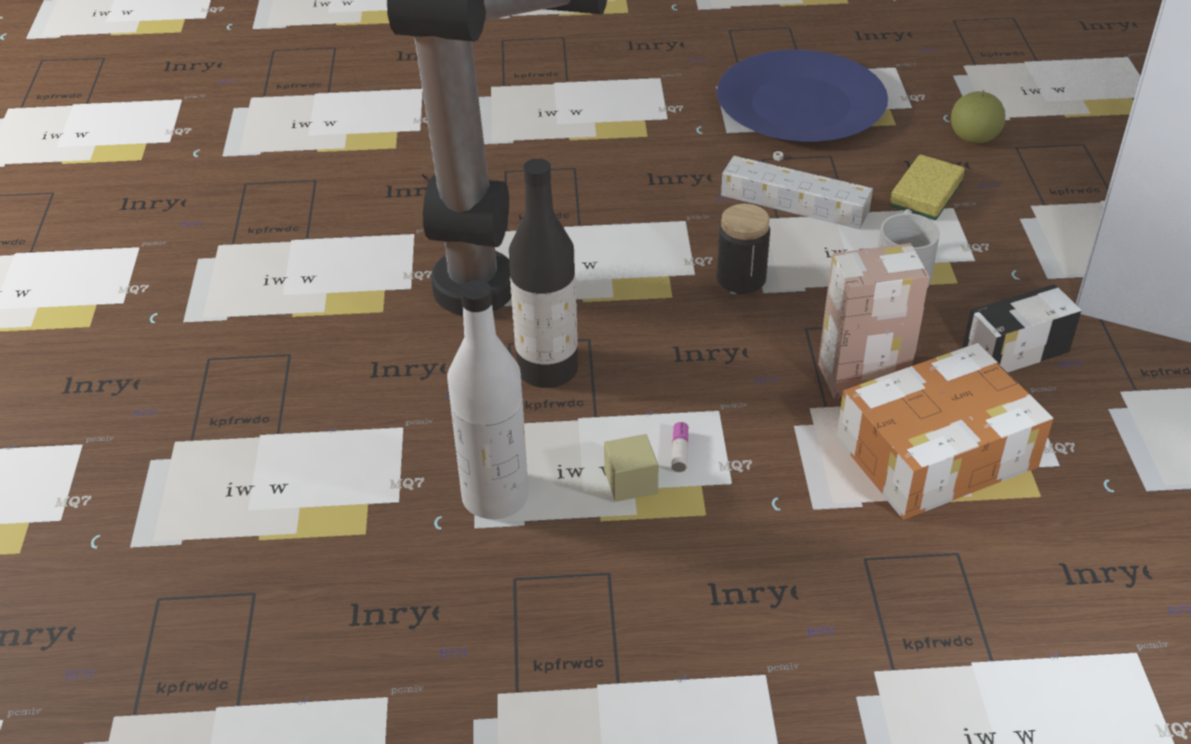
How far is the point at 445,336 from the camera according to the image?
1793 mm

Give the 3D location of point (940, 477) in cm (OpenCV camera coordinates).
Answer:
(37.6, 11.5, 153.3)

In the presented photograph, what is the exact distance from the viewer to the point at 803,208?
195.9 cm

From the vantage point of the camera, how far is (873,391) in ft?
5.223

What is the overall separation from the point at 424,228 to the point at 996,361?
72.0 centimetres

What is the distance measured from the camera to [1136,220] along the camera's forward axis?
5.537 feet

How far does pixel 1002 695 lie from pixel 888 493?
0.269 meters

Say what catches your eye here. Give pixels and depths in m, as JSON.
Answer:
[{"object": "battery", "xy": [679, 446], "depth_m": 1.618}, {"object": "plate", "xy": [802, 95], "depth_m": 2.188}]

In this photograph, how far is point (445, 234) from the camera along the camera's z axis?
1.750 metres

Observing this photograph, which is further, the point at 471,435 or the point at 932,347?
the point at 932,347

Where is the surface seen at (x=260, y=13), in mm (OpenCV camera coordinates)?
(-576, -616, 2411)

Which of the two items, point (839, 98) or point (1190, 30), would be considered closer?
point (1190, 30)

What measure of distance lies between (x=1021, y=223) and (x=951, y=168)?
0.129m

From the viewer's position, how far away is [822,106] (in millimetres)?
2164

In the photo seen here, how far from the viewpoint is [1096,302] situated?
1.785 meters

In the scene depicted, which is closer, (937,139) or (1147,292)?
(1147,292)

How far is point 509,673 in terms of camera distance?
1416mm

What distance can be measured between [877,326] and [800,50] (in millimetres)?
778
